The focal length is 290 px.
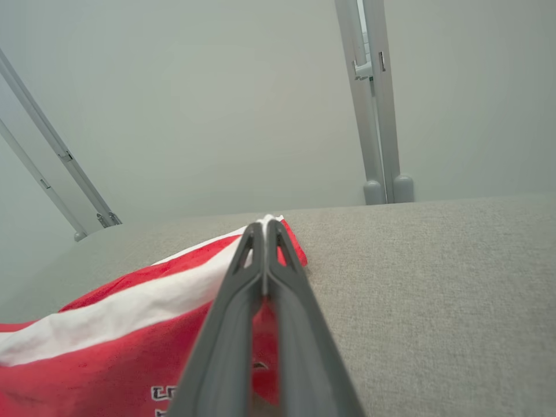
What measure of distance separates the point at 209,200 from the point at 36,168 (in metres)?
0.627

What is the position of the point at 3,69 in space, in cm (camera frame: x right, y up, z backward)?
(-89.5, 45.9, -82.8)

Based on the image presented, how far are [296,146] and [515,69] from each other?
415 millimetres

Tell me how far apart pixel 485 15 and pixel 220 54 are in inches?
18.98

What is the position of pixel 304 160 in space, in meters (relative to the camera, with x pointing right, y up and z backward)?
(0.066, 0.115, -0.703)

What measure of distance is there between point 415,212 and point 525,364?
0.623ft

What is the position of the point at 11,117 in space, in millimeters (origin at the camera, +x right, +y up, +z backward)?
(-878, 303, -847)

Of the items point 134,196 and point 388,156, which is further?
point 134,196

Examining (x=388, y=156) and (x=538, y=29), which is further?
(x=388, y=156)

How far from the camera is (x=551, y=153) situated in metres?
0.537

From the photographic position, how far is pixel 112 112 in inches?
31.64

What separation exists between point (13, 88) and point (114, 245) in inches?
32.48

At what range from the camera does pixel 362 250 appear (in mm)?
305

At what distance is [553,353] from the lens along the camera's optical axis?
180 mm

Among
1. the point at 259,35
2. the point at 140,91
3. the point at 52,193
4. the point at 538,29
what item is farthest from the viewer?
the point at 52,193

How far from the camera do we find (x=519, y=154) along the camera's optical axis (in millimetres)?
556

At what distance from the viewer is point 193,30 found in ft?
1.969

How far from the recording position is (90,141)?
35.67 inches

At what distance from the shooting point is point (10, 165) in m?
0.827

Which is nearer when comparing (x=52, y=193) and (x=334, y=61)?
(x=334, y=61)

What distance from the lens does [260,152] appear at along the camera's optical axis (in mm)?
729

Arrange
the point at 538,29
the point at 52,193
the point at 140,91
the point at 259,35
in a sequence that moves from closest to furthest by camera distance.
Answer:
the point at 538,29 → the point at 259,35 → the point at 140,91 → the point at 52,193

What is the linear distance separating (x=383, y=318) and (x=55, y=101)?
3.594 feet
